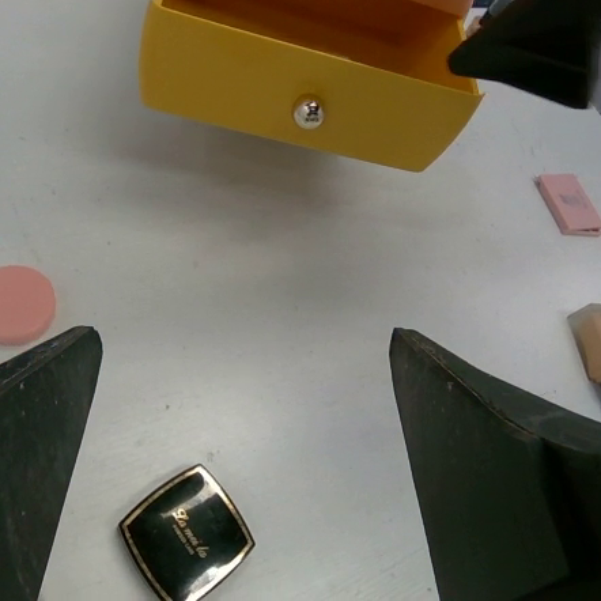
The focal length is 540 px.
Right now, the yellow drawer seen at 299,78 is 9.6 inches from the gripper tips.
